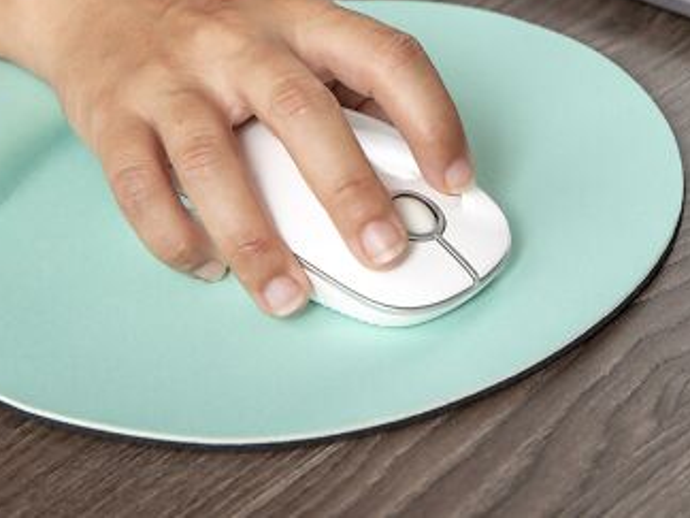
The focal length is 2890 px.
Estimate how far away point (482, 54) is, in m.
0.858
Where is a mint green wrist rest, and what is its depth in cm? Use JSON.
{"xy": [207, 346], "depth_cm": 74.5}
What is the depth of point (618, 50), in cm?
86.0
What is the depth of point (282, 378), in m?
0.731
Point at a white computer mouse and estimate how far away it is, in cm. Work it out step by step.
Location: (422, 209)
Edge pixels: (245, 160), (488, 280)
Apparent size = √((488 − 245)² + (280 − 160)²) = 271 px
Real size ≈ 7.1 cm
Distance from the camera = focal length × real size / apparent size = 2890 × 7.1 / 271 = 75.7 cm
